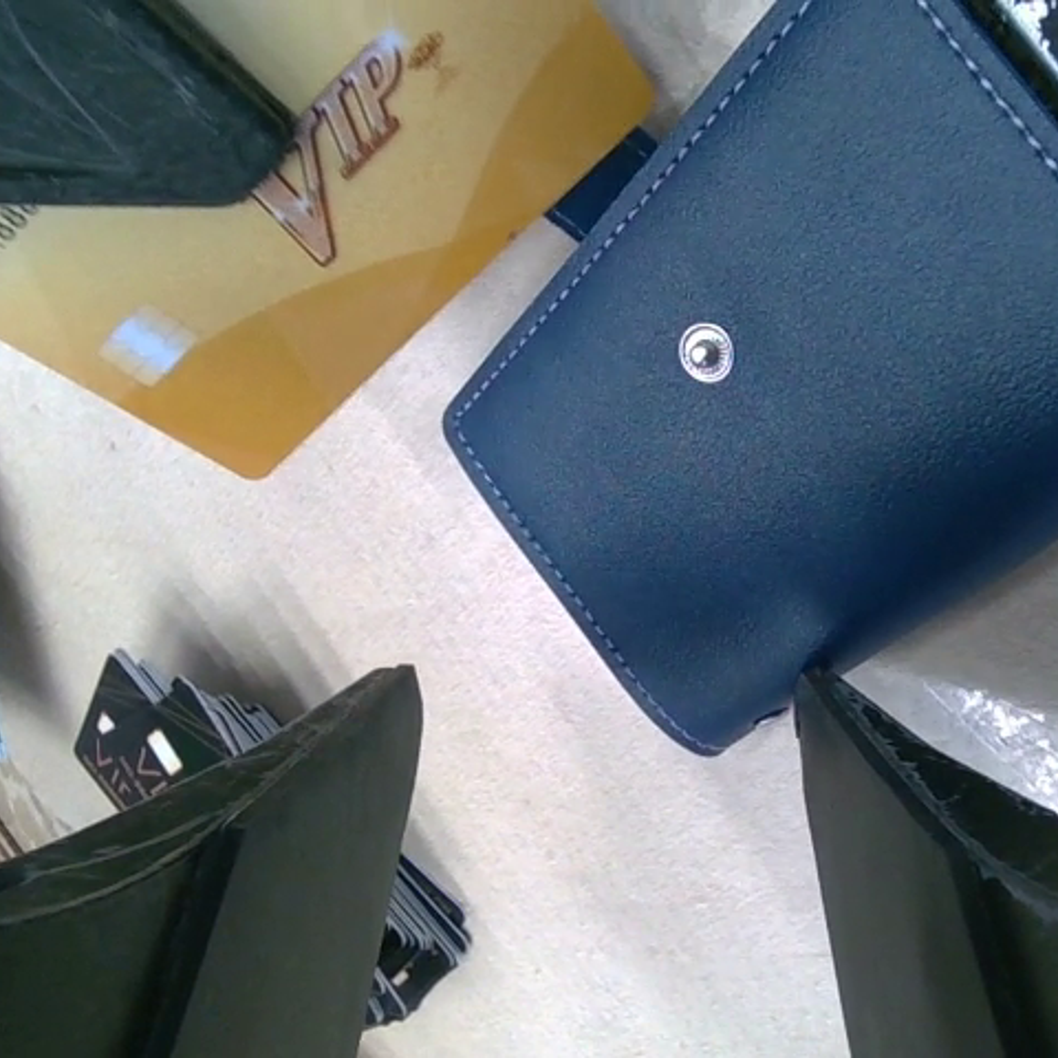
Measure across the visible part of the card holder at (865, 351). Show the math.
Physical size ≈ 7.5 cm
Edge pixels: (661, 147), (986, 584)
Size in the image = √((986 − 661)² + (584 − 147)²) = 545 px
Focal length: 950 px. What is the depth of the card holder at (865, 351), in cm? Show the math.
Depth = focal length × physical size / size in the image = 950 × 7.5 / 545 = 13.1 cm
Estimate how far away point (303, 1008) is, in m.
0.097
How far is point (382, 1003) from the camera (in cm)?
23.1
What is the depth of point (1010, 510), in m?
0.123
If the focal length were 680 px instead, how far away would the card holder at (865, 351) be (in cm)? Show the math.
Depth = focal length × physical size / size in the image = 680 × 7.5 / 545 = 9.4 cm
